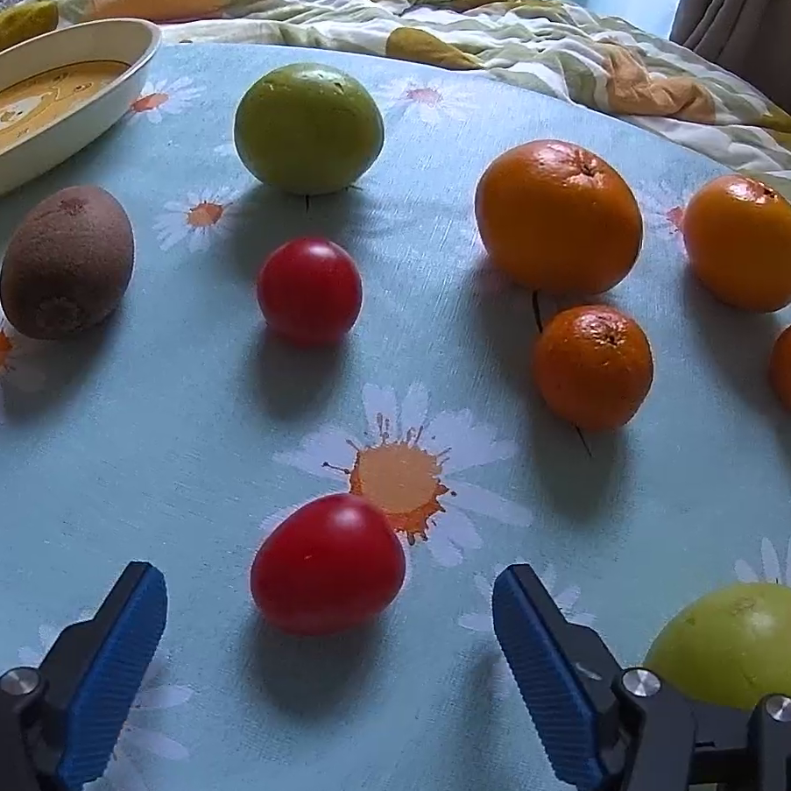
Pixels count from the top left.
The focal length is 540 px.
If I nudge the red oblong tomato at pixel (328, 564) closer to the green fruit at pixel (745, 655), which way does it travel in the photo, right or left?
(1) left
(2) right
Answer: 2
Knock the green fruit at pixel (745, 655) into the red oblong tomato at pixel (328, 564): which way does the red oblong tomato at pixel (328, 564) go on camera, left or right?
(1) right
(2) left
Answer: 2
